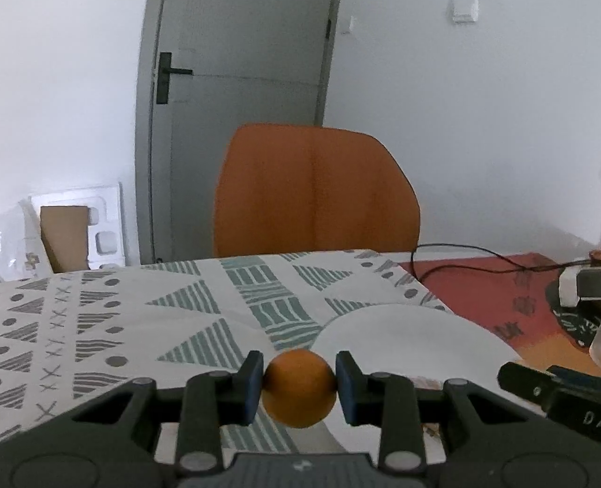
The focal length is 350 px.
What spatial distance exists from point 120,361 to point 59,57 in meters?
1.510

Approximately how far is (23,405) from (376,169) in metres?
0.773

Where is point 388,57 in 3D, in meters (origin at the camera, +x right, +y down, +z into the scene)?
(0.335, -0.732, 1.193)

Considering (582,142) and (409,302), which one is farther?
(582,142)

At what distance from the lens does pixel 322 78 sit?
62.67 inches

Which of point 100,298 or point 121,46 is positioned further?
point 121,46

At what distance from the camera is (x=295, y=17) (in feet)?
4.637

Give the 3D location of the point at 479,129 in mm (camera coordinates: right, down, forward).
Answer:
(508, -339, 869)

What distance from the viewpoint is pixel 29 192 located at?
1.230 m

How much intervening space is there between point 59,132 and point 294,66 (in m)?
1.116

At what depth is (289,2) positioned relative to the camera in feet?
4.483

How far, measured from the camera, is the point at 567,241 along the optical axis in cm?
64.7

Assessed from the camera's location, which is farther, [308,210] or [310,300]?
[308,210]

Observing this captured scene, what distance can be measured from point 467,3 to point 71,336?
47.74 inches

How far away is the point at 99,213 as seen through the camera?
1399mm

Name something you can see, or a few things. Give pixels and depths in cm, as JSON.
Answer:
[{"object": "small round orange fruit", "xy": [299, 395], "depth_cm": 12.5}]

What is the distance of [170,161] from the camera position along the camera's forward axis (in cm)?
147.4

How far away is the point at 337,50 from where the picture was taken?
1.508 metres
